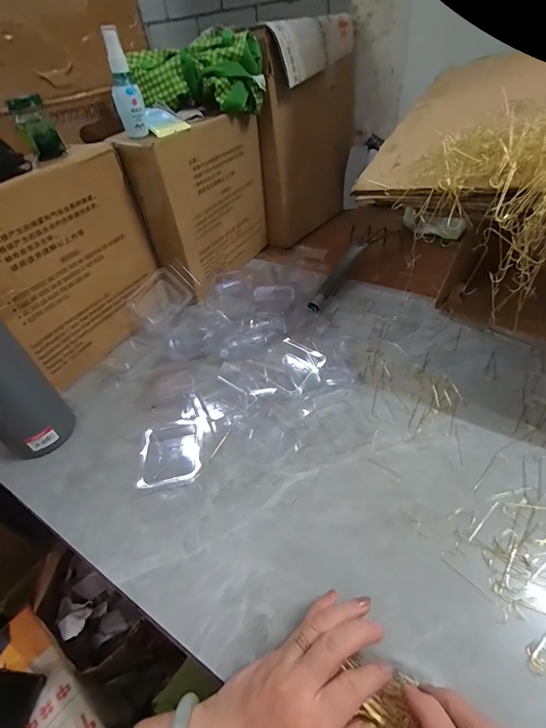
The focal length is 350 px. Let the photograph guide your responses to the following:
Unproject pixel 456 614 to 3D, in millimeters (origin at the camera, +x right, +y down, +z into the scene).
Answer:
(156, 212, 300)

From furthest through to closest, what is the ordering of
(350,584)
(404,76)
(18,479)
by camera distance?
(404,76) → (18,479) → (350,584)

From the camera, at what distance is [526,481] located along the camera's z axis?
378 millimetres

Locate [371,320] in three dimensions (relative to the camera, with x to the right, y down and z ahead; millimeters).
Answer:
(167, -73, 600)

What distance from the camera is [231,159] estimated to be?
0.64 metres

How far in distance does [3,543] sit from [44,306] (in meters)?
0.45

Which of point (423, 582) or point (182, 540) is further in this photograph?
point (182, 540)

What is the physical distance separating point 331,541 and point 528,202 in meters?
0.38

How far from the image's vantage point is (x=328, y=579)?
1.090ft

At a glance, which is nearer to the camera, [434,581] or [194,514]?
[434,581]

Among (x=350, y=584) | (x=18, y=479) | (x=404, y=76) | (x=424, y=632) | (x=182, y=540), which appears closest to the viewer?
(x=424, y=632)

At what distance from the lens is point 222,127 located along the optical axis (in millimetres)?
601

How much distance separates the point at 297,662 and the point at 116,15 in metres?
0.96

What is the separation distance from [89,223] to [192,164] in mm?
186

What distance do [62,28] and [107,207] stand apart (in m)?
0.45

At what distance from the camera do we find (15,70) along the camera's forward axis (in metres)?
0.59

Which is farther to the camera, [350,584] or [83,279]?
[83,279]

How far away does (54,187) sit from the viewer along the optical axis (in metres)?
0.46

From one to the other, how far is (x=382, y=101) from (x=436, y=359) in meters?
0.71

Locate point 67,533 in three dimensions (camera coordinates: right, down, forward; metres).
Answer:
(-0.225, 0.185, 0.387)

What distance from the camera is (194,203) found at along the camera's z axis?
0.60 m

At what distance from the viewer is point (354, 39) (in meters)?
0.81

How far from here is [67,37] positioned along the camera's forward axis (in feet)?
2.25
